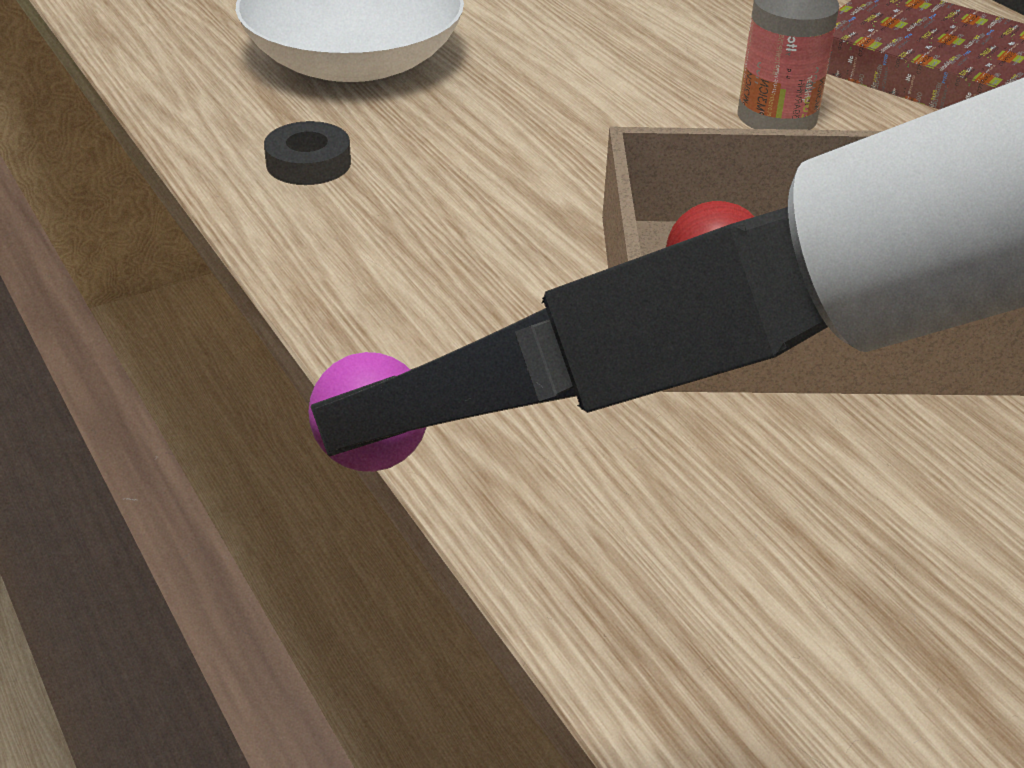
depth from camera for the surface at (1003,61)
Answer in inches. 43.6
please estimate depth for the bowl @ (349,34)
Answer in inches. 46.8
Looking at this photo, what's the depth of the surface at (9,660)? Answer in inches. 59.2
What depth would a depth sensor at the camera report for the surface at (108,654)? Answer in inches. 21.2
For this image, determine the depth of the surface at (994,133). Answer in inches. 11.8
